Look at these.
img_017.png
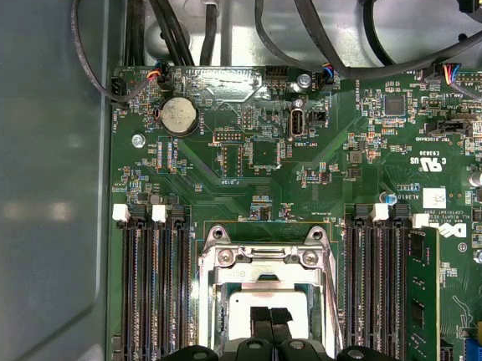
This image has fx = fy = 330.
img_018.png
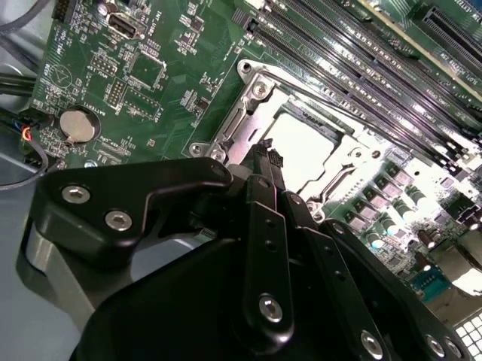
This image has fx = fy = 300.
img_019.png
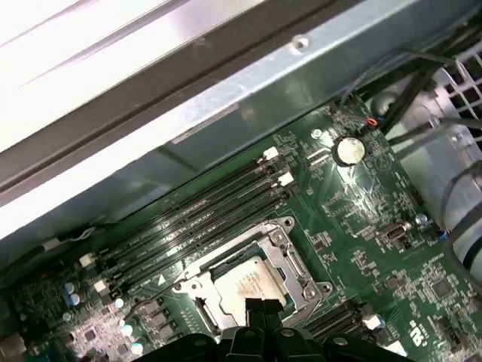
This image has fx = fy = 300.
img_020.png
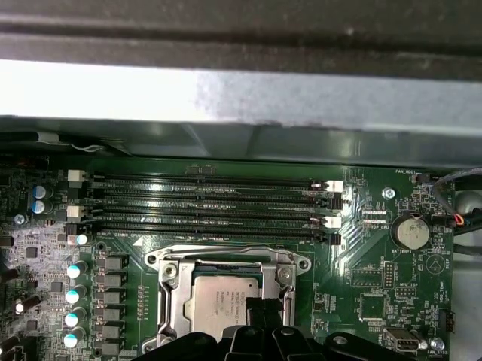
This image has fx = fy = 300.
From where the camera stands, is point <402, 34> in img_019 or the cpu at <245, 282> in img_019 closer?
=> Going with point <402, 34> in img_019.
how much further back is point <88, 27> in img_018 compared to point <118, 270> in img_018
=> Point <88, 27> in img_018 is farther by 7.9 cm.
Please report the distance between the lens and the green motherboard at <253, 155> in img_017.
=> 18.9 cm.
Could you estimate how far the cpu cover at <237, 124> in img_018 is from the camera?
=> The cpu cover at <237, 124> in img_018 sits about 16.8 cm away.
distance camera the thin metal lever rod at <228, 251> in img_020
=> It's 18.2 cm away.
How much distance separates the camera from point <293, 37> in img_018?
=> Estimated at 14.9 cm.
